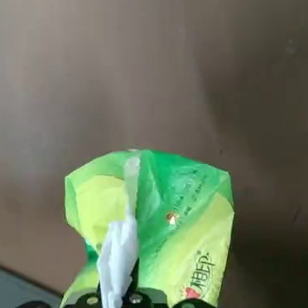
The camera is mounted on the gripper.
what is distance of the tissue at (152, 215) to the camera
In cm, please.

About 14.8 cm.

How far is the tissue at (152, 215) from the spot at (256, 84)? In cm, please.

About 19.0 cm.

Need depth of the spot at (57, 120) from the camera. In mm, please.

About 323 mm.

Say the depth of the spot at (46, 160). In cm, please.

About 33.7 cm.

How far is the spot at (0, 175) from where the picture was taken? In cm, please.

About 35.0 cm.

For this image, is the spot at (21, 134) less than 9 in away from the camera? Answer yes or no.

No.

